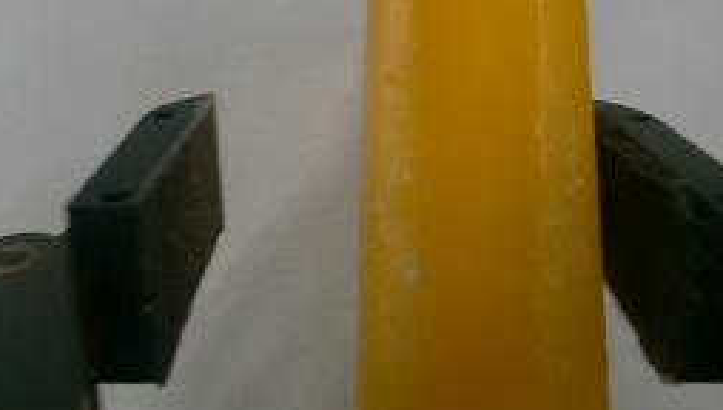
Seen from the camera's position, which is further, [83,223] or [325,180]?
[325,180]

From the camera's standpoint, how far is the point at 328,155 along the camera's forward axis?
0.480 ft

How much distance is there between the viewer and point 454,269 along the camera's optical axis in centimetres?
7.6

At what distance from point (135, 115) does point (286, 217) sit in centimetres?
4.5

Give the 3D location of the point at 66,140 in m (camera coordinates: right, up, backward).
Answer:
(-0.071, 0.015, -0.146)

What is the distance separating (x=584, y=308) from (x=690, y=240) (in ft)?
0.048

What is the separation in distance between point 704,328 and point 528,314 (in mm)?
21

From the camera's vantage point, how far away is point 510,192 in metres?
0.077

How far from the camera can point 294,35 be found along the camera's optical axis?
0.495 ft

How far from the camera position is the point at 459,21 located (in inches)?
3.19

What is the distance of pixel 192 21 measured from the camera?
0.151 metres

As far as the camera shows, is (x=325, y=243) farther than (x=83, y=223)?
Yes

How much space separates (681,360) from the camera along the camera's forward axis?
77 mm

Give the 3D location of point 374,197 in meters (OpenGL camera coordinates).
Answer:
(0.002, 0.001, -0.079)

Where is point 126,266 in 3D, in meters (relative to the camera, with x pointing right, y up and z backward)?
(-0.028, -0.007, -0.074)

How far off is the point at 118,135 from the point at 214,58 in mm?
30

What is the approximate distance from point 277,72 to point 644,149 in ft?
0.298

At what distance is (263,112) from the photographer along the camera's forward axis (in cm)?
14.8

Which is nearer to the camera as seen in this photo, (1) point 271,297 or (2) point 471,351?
(2) point 471,351

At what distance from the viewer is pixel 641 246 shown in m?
0.083

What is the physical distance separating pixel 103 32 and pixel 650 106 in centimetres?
13.7
